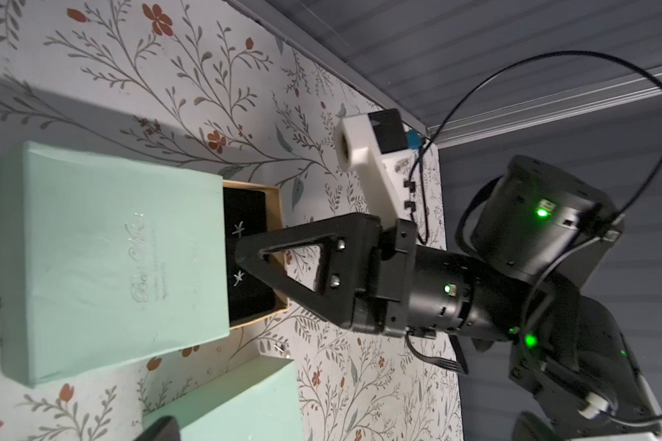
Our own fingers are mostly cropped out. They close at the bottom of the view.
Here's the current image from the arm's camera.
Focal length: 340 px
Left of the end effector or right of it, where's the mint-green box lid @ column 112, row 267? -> left
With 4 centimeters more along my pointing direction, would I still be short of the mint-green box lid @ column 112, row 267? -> yes
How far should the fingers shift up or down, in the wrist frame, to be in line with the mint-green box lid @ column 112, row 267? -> up 0.9 centimeters
